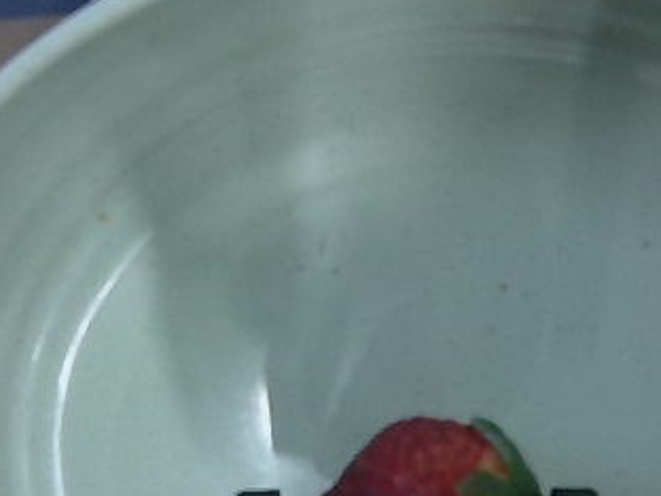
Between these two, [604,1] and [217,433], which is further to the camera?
[217,433]

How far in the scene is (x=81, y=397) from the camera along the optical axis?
0.157 metres

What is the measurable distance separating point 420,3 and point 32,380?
0.082 meters

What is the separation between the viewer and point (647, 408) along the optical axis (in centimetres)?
15.6

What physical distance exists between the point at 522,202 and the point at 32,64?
0.226 feet

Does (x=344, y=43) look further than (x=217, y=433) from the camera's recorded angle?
No

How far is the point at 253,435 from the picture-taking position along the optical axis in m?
0.161

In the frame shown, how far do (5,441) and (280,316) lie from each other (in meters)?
0.049

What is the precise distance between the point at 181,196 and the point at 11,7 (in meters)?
0.036

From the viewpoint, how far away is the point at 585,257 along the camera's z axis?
5.77 inches

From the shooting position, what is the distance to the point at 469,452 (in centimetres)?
14.2

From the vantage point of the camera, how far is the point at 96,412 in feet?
0.520

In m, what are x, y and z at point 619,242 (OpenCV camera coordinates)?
(0.042, -0.001, 0.145)

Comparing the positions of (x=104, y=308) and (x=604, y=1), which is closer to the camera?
(x=604, y=1)

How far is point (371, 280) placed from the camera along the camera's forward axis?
0.492 ft

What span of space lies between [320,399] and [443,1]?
0.215ft

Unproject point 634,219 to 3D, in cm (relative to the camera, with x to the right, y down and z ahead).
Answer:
(4.4, -0.4, 14.3)

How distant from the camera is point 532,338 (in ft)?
0.500

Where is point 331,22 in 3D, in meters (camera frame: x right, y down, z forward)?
(0.000, -0.029, 0.128)

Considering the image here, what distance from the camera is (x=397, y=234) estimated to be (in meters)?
0.147
